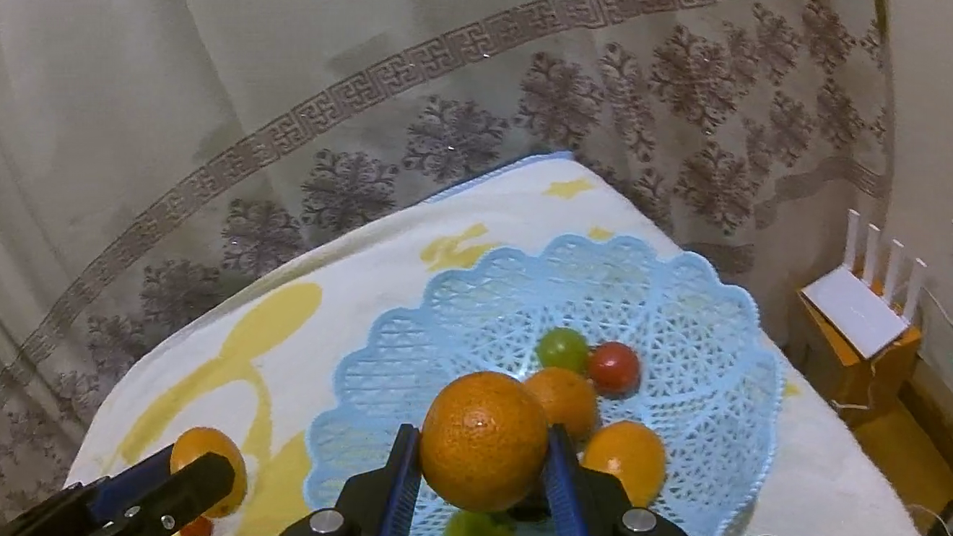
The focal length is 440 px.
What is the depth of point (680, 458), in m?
0.177
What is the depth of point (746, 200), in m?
0.529
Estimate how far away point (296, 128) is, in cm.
49.3
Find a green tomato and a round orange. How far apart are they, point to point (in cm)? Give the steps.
Green tomato: pixel (562, 347), depth ≈ 23.2 cm
Round orange: pixel (485, 428), depth ≈ 11.1 cm
Gap in the image plane ≈ 4.5 cm
Depth gap = 23.2 - 11.1 = 12.1 cm
Straight-line distance = √(gap in the image plane² + depth gap²) = √(4.5² + 12.1²) = 12.9 cm
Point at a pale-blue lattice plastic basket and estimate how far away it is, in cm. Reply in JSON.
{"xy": [710, 383], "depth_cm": 18.6}
